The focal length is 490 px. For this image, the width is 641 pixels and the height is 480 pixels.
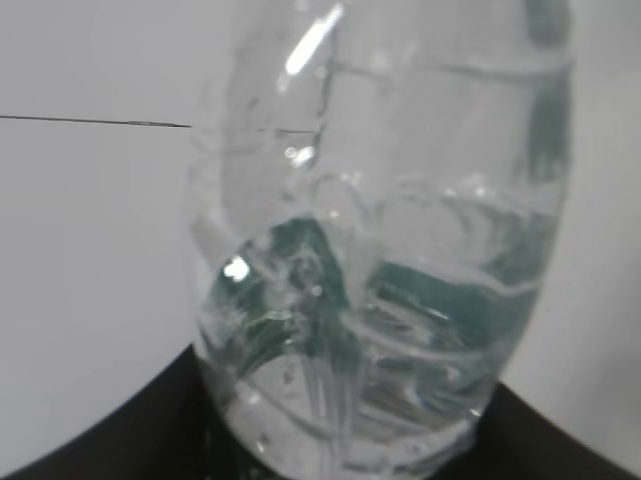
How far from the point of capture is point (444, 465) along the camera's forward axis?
10.1cm

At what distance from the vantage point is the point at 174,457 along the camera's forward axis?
3.08 inches

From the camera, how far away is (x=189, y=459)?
88 millimetres

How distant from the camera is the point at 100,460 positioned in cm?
6.7

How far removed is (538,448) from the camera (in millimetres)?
74

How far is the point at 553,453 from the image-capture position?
7.3 cm

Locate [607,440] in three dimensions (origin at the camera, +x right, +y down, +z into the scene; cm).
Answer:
(9.5, 7.2, 16.5)

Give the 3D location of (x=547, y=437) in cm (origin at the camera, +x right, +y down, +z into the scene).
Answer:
(3.5, 3.3, 7.7)

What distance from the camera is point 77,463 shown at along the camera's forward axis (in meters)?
0.066

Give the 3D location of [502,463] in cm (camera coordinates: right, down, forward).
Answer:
(2.7, 3.6, 7.4)

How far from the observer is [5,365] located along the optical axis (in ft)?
0.928

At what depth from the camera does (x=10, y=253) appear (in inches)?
11.49
